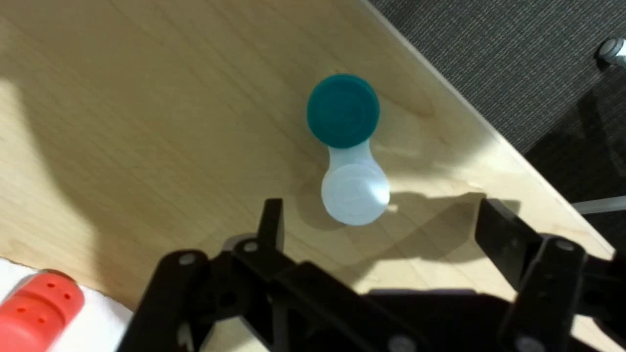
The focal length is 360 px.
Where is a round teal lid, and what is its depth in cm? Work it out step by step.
Pixel: (342, 108)
Endpoints: (343, 74), (343, 147)
Apparent size = 147 − 74 = 73 px
Real size ≈ 2.9 cm
Distance = focal length × real size / apparent size = 360 × 2.9 / 73 = 14.3 cm
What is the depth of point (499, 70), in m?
0.838
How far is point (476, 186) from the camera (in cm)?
16.4
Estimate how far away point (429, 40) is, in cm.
83.2
